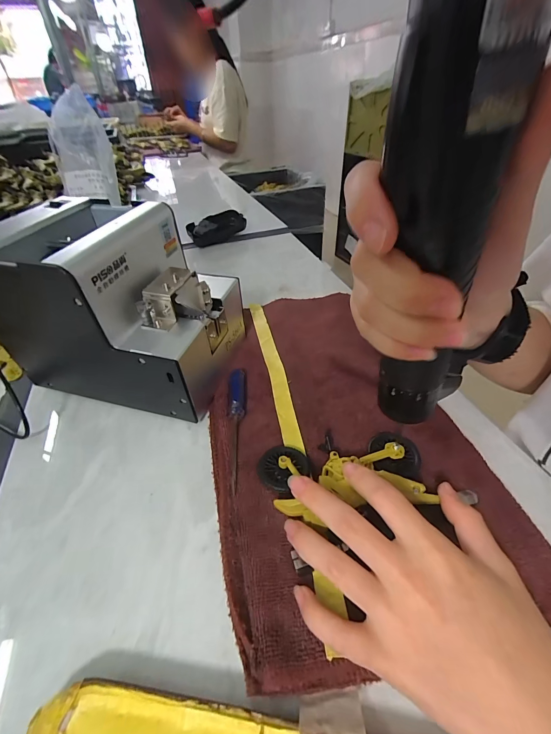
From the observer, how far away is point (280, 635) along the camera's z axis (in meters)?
0.166

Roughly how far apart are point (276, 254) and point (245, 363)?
0.289 metres

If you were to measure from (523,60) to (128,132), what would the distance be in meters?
1.954

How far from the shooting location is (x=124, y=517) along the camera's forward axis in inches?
8.93

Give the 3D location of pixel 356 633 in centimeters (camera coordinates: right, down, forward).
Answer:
(4.0, 13.1, 15.5)

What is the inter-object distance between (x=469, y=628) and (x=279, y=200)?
132.5cm

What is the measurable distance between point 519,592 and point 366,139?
218.8 cm

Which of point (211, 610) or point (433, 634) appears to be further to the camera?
point (211, 610)

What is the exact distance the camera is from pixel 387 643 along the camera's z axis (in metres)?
0.151

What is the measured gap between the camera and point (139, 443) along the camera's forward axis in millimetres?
269

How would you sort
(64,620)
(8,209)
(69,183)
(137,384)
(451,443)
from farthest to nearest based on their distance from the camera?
1. (8,209)
2. (69,183)
3. (137,384)
4. (451,443)
5. (64,620)

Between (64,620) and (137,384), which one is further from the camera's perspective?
(137,384)

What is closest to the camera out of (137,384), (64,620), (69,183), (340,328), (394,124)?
(394,124)

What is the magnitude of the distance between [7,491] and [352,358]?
1.038 ft

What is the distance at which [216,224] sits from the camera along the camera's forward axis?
566mm

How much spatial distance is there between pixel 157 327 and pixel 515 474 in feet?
0.998

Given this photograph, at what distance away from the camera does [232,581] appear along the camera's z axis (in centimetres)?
18.8

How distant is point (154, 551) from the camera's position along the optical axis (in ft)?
0.690

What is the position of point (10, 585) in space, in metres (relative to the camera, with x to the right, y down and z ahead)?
(-0.165, 0.137, 0.196)

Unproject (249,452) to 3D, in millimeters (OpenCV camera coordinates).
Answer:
(-21, 68, 250)

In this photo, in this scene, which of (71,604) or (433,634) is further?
(71,604)

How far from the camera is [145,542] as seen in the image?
0.215m

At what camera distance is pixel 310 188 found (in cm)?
127.4
